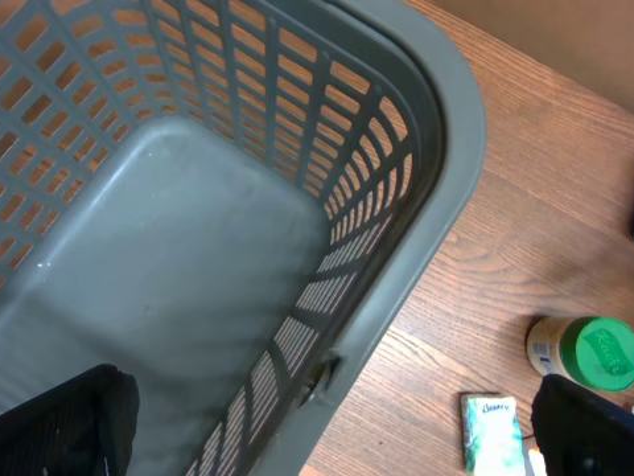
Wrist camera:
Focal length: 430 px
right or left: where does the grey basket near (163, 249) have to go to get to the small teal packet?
right
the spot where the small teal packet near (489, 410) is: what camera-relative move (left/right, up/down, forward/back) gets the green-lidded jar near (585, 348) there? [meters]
0.073 meters left, 0.070 meters down, 0.037 meters forward
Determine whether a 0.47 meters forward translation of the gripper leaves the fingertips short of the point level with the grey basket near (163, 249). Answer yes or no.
no
